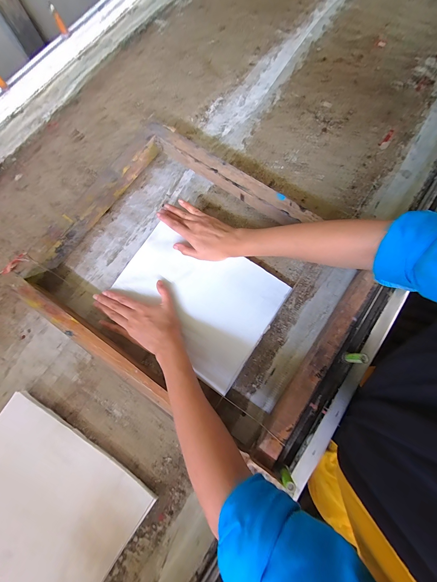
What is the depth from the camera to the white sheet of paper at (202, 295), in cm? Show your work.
Edges: (132, 257), (259, 342)
Real size across the view: about 26.8 cm
Size in the image = sqrt((259 - 132)^2 + (342 - 257)^2) = 153 px
Focal length: about 240 px
Depth = focal length * real size / size in the image = 240 * 26.8 / 153 = 42.0 cm
